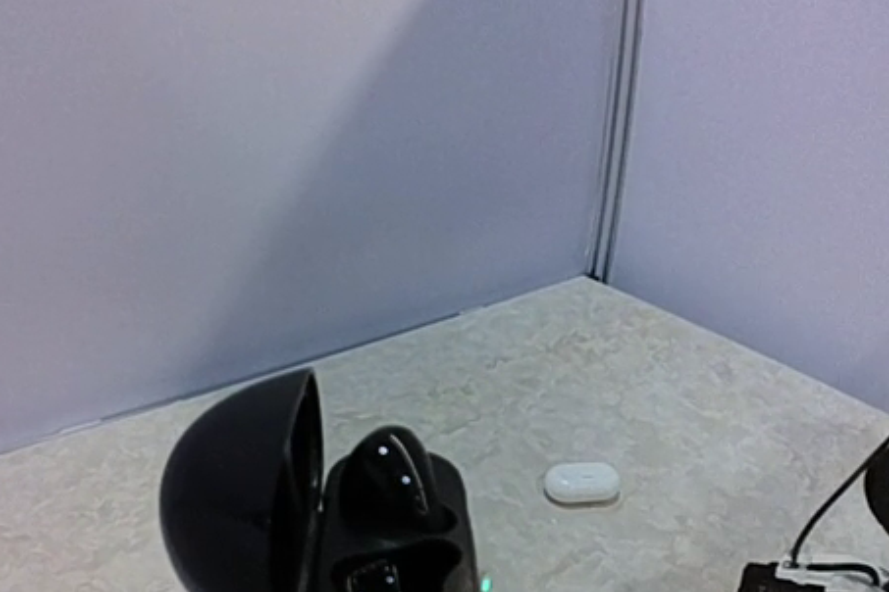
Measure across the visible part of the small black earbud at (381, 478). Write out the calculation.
Physical size ≈ 1.2 cm
Edges: (340, 478), (434, 478)
Size in pixels = 434 − 340 = 94 px
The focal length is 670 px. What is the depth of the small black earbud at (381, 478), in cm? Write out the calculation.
Distance from the camera = focal length × physical size ÷ size in pixels = 670 × 1.2 ÷ 94 = 8.6 cm
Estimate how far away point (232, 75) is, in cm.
59.3
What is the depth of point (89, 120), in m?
0.525
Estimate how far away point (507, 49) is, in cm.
79.0
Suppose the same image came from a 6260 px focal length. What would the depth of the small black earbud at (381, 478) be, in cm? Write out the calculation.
Distance from the camera = focal length × physical size ÷ size in pixels = 6260 × 1.2 ÷ 94 = 79.9 cm
